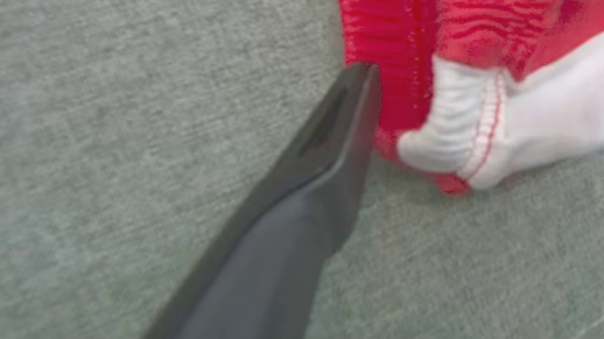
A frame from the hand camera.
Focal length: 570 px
Input: In this picture, how far from the camera is the spot at (257,30), in centimeters?
Output: From where the picture was taken, the spot at (257,30) is about 11.8 cm away.
Input: In this picture, how far from the camera is the spot at (240,323), in centimeters?
Output: From where the picture was taken, the spot at (240,323) is about 7.2 cm away.
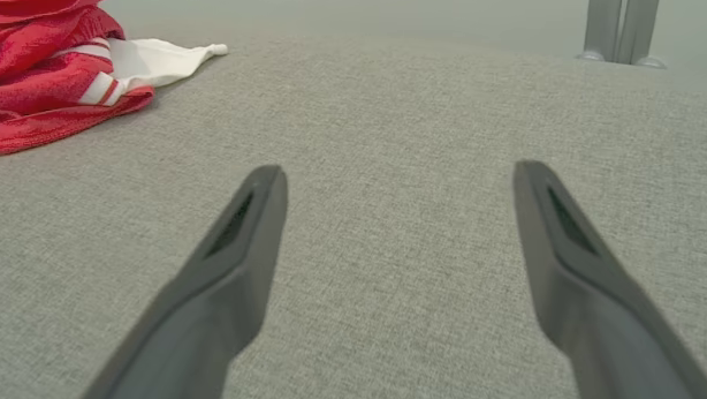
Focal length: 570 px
Input: In this picture, how far from the camera is the spot at (144,354), in centimeters?
Output: From where the picture was taken, the spot at (144,354) is about 7.1 cm away.
Input: In this picture, how far from the camera is the spot at (415,266), in centimeters?
Output: From where the picture was taken, the spot at (415,266) is about 24.9 cm away.
